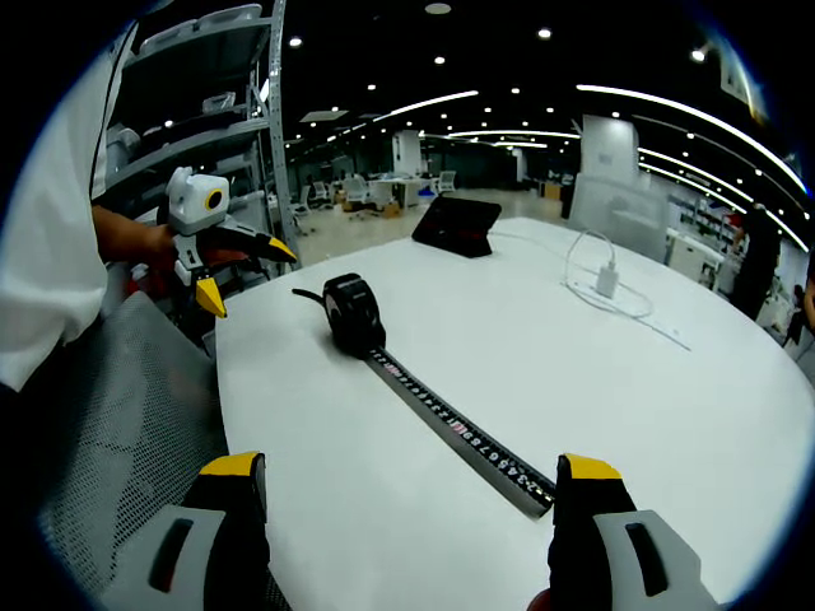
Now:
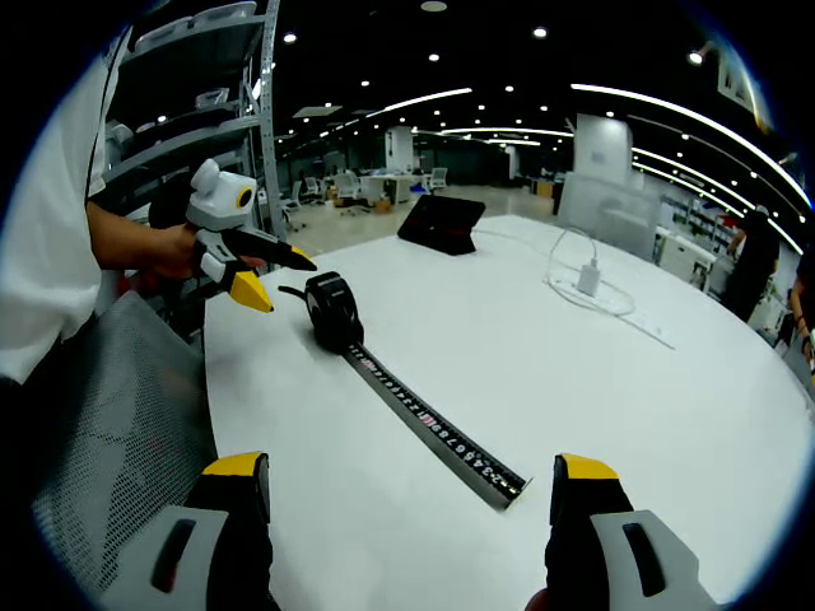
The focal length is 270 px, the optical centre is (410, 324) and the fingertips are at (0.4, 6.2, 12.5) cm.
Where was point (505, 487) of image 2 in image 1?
[541, 494]
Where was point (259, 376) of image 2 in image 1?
[273, 379]
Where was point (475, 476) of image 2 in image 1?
[509, 484]
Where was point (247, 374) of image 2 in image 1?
[260, 377]
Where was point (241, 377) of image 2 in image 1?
[254, 380]
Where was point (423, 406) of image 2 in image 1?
[453, 413]
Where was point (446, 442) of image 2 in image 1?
[478, 449]
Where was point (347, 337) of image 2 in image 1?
[368, 342]
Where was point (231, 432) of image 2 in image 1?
[244, 438]
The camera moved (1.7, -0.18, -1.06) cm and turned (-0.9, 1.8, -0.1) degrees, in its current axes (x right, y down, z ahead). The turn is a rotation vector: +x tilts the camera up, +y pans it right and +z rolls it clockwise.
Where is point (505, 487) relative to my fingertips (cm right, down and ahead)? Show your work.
Match in image 1: (541, 494)
Lens distortion: too large to triangulate
Estimated depth ≈ 16.3 cm
Right of the camera ≈ 6.9 cm
Down from the camera ≈ 11.9 cm
From the fingertips = (right, down, depth) − fingertips = (6.9, 11.9, 16.3) − (0.4, 6.2, 12.5) = (6.5, 5.7, 3.8) cm
Between the fingers? no
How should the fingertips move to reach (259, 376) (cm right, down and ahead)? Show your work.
Match in image 1: (273, 379)
Lens distortion: too large to triangulate
Estimated depth ≈ 28.3 cm
Right of the camera ≈ -18.1 cm
Down from the camera ≈ 6.2 cm
From the fingertips = (right, down, depth) − fingertips = (-18.1, 6.2, 28.3) − (0.4, 6.2, 12.5) = (-18.5, 0.0, 15.8) cm
Between the fingers? no
